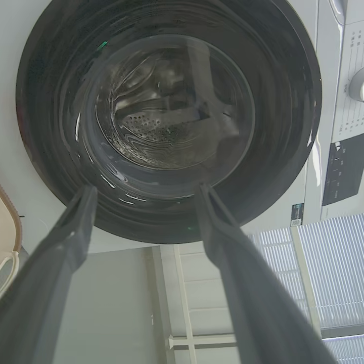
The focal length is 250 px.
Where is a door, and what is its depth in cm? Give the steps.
Pixel: (47, 125)
Opposite edges: (18, 121), (319, 121)
Size in the image = 319 - 18 = 301 px
True size ~ 49.2 cm
Distance = focal length * true size / size in the image = 250 * 49.2 / 301 = 40.9 cm
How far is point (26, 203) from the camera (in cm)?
57.3
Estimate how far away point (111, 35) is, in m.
0.361
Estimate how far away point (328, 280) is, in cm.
158.9
